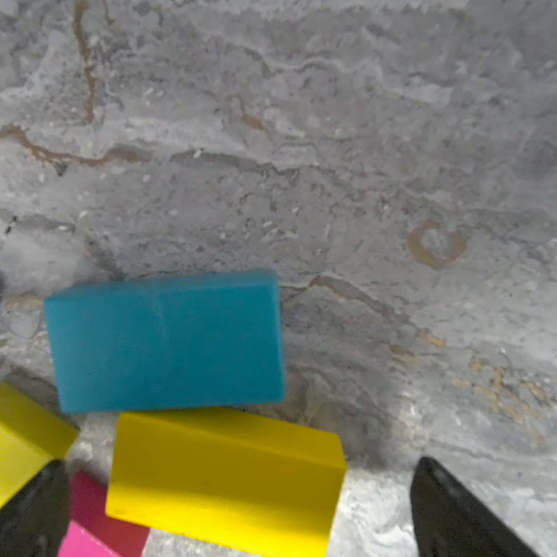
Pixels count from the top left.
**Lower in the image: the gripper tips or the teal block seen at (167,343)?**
the gripper tips

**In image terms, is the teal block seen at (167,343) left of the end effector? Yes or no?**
yes

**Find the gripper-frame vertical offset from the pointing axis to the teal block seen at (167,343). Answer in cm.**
2.6 centimetres up

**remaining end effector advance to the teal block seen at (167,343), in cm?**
1.7 centimetres

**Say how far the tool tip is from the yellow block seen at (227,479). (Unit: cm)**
0.8 centimetres

